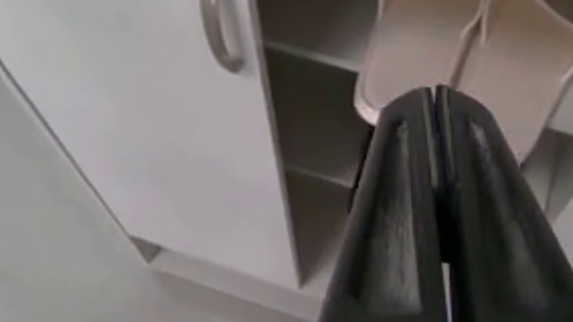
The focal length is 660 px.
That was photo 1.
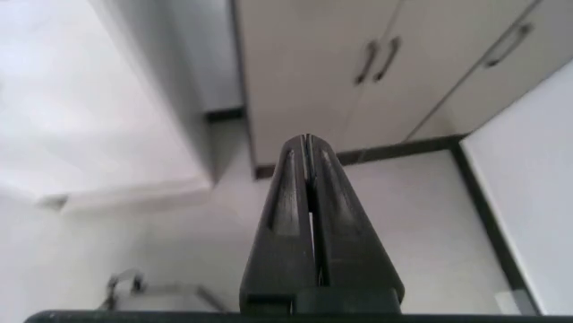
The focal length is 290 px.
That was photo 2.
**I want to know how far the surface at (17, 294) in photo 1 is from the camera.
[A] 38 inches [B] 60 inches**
A

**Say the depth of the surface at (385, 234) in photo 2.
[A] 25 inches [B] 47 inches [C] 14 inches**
B

